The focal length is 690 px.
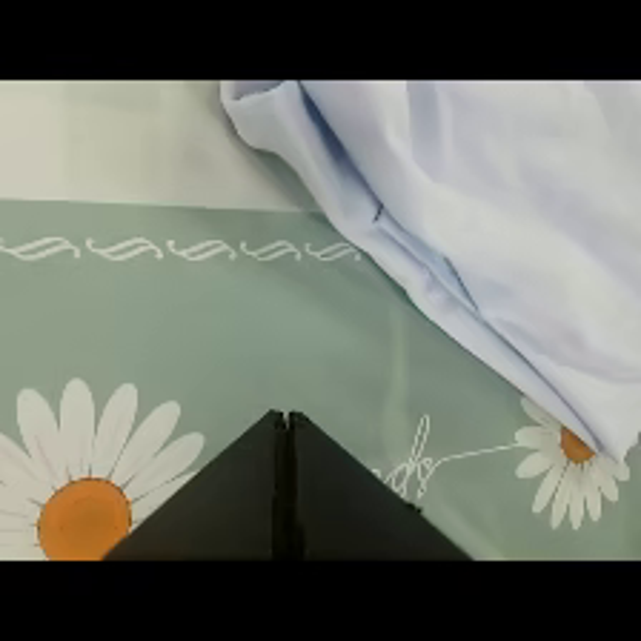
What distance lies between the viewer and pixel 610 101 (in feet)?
1.448

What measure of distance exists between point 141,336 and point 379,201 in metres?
0.143

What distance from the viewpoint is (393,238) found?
36.0 cm

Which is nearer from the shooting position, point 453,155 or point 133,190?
point 133,190

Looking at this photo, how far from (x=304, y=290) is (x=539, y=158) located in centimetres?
18.2

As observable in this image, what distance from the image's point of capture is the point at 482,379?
1.293ft

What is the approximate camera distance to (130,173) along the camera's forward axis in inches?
11.43

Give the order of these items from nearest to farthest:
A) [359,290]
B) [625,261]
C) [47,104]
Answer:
[47,104], [359,290], [625,261]

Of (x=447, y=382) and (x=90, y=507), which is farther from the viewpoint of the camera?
(x=447, y=382)

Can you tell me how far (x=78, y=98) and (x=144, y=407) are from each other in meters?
0.131

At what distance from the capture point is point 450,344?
15.04 inches

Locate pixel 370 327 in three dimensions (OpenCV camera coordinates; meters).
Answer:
(0.037, -0.002, 0.354)

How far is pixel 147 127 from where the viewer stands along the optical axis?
293 millimetres

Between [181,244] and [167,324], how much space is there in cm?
3.6

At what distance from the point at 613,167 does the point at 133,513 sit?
0.364m

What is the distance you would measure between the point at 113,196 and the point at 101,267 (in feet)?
0.100

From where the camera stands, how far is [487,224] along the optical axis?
1.290ft

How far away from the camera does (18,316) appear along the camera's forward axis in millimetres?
270

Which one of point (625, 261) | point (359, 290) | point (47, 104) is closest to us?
point (47, 104)

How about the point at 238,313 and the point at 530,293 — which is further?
the point at 530,293

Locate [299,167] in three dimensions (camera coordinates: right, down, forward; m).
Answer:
(0.000, -0.079, 0.331)

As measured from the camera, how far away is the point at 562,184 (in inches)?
16.63

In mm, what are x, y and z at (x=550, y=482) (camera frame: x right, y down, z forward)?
(156, 93, 425)
